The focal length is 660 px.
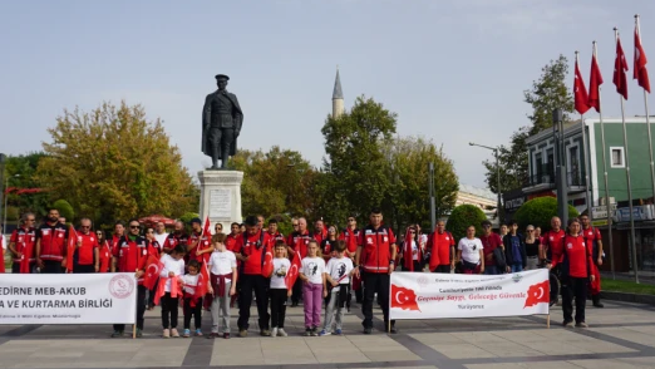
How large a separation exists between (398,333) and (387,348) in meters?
1.54

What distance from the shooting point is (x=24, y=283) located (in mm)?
9999

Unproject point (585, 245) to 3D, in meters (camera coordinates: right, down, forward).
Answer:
(4.36, 1.03, 11.24)

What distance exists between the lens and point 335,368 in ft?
25.1

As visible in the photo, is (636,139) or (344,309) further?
(636,139)

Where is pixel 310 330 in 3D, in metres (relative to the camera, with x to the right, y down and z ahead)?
(-0.27, 2.30, 10.35)

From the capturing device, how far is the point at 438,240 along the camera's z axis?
42.3 ft

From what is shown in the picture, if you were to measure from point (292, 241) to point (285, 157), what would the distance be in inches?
1954

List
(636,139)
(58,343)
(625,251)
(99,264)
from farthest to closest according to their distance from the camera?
(636,139), (625,251), (99,264), (58,343)

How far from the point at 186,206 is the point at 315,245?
39.7m

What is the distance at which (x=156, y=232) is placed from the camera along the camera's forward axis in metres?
12.9

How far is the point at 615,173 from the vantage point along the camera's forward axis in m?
43.1

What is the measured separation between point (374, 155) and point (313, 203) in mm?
11022

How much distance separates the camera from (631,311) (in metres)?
13.3

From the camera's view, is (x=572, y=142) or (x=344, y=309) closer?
(x=344, y=309)

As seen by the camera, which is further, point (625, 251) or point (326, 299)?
point (625, 251)

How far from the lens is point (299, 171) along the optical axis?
6255cm

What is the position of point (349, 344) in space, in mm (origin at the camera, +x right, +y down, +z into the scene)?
(313, 2293, 9441)

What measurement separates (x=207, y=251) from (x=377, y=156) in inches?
1701

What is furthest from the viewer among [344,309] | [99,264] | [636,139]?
[636,139]

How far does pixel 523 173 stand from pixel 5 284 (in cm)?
4879

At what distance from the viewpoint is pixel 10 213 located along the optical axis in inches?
2768

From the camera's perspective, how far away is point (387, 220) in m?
53.1
